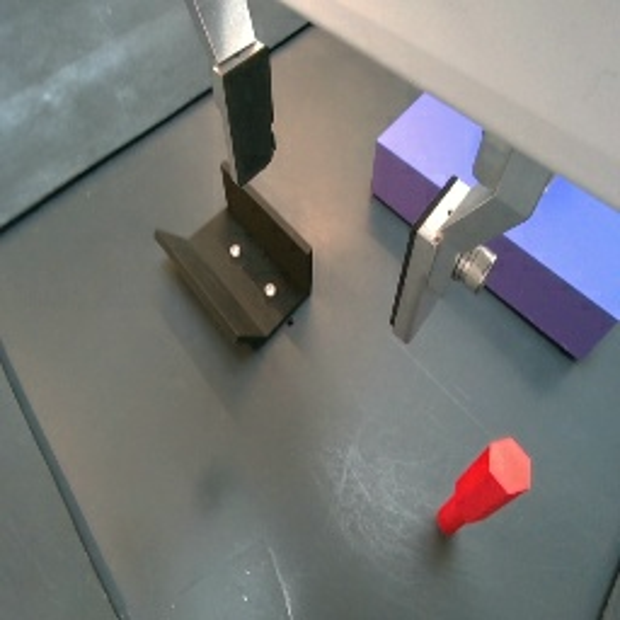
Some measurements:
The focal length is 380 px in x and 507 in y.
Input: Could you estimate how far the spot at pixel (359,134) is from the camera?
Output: Estimated at 45.8 cm.
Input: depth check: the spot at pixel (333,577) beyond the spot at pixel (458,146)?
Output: no
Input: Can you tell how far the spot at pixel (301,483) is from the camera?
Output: Roughly 28.6 cm.
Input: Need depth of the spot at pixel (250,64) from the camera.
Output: Looks like 13.9 cm.
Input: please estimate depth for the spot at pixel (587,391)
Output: I'd estimate 31.6 cm.
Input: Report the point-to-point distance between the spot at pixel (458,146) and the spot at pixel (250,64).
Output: My estimate is 28.9 cm.
